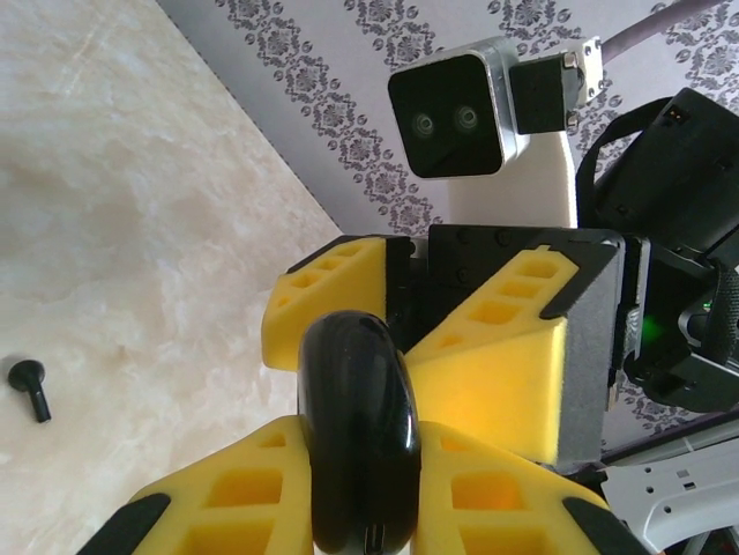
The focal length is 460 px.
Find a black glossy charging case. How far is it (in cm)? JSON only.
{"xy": [357, 428], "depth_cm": 7.2}
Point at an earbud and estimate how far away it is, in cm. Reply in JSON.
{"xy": [30, 387], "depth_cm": 22.1}
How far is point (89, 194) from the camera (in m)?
0.32
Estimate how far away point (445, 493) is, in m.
0.07
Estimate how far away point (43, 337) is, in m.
0.25
